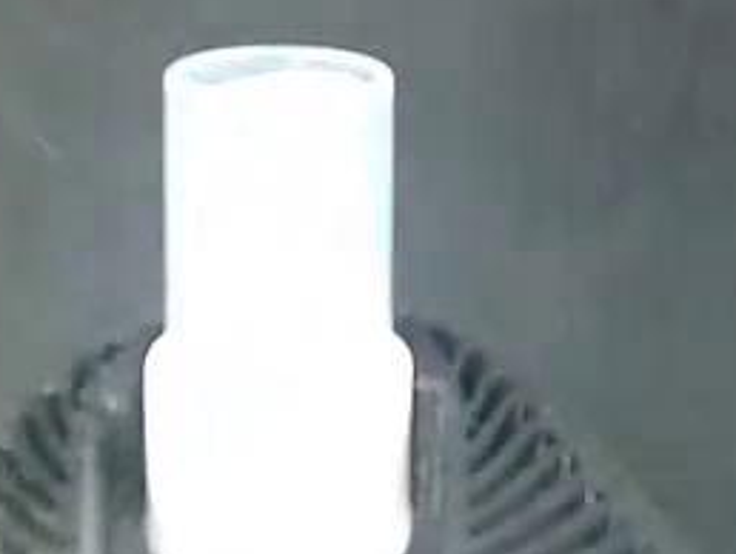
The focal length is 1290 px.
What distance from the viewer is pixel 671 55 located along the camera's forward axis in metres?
0.241

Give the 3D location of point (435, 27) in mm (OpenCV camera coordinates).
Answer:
(12, -45, 231)

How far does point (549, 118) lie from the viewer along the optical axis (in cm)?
23.8

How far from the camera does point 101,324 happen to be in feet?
0.745

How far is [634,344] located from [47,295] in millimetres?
109

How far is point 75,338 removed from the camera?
22.7cm

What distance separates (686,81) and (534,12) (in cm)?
3.2

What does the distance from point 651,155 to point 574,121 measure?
0.016m

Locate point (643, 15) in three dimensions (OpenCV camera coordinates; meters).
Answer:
(0.051, -0.048, 0.238)

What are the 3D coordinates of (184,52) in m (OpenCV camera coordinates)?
(-0.032, -0.039, 0.223)

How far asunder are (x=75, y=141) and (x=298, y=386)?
11.7cm

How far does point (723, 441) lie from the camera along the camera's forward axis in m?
0.253

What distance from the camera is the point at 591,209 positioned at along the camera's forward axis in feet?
0.793

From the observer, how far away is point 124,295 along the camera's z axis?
22.7 cm

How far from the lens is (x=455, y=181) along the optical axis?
23.6cm

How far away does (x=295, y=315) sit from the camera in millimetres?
117
